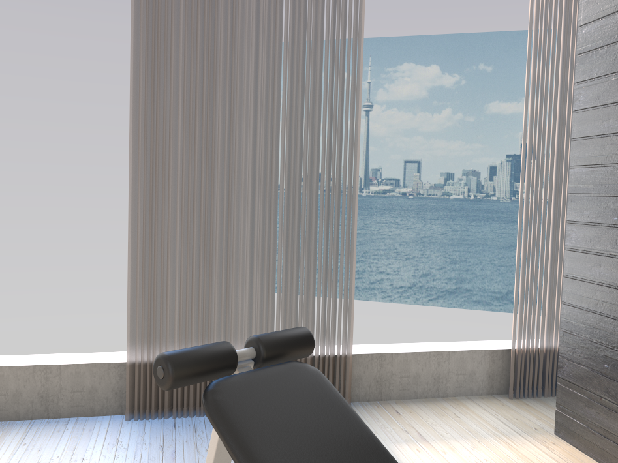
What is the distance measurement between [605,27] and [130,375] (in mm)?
2628

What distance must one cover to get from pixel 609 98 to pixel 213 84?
1.74 metres

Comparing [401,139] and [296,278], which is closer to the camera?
[296,278]

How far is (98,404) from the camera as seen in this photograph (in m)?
2.79

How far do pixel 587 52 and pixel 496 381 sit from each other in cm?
180

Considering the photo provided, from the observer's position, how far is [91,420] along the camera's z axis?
2.74m

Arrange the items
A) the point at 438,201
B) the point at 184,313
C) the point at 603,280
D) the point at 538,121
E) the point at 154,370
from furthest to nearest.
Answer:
the point at 438,201, the point at 538,121, the point at 184,313, the point at 603,280, the point at 154,370

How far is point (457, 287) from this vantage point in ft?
103

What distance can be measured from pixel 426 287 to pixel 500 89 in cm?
1122

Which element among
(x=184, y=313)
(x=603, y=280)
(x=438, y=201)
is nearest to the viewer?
(x=603, y=280)

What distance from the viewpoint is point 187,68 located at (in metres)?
2.70

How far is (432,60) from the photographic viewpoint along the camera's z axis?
31078 mm

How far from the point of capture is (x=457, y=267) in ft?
103

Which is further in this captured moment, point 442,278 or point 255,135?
point 442,278

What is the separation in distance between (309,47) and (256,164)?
24.7 inches

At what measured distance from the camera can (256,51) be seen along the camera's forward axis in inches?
110

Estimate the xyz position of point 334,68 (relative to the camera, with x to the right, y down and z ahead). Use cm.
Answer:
(13, -82, 290)

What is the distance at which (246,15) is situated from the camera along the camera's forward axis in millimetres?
2738

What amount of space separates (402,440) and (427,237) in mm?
29657

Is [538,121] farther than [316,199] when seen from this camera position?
Yes

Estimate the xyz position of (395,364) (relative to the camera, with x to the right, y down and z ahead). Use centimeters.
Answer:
(46, 72, 312)

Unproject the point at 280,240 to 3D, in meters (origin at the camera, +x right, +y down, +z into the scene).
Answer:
(-0.14, 0.05, 2.85)

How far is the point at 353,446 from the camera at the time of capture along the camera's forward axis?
49.7 inches
